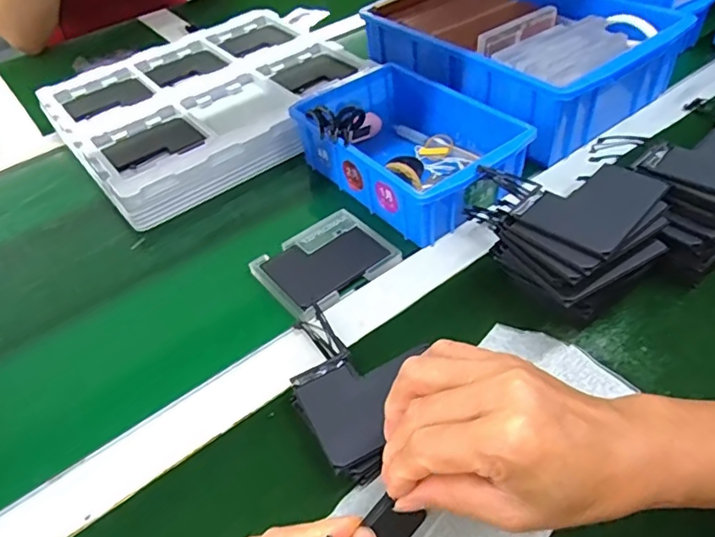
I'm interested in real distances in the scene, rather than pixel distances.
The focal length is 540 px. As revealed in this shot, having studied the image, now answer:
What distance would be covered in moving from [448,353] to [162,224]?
1.102 feet

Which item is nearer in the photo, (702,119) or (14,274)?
(14,274)

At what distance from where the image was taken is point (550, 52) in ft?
1.668

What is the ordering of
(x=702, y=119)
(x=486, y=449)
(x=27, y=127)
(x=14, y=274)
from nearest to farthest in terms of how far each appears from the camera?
(x=486, y=449), (x=14, y=274), (x=702, y=119), (x=27, y=127)

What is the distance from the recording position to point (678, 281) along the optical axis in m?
0.393

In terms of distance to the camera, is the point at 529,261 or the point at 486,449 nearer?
the point at 486,449

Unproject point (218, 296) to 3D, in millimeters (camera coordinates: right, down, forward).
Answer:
(-126, 25, 495)

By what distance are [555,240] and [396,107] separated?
28.3 centimetres

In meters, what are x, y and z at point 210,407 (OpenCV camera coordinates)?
(-0.098, 0.093, 0.362)

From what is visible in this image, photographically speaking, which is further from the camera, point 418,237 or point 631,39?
point 631,39

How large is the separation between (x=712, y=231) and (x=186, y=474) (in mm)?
380

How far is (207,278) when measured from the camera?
19.43 inches

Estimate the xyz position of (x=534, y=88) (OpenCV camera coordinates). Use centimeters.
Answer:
(15.2, -15.5, 46.0)

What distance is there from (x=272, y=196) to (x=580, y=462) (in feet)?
1.238

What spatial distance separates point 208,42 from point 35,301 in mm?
396

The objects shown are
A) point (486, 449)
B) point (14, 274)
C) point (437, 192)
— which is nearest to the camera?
point (486, 449)

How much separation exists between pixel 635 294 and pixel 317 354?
0.778 ft

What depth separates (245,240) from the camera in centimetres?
50.0

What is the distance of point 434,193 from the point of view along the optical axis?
16.14 inches

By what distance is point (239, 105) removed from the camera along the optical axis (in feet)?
1.870

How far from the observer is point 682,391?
13.41 inches

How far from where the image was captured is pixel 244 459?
335mm

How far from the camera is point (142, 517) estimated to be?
317mm
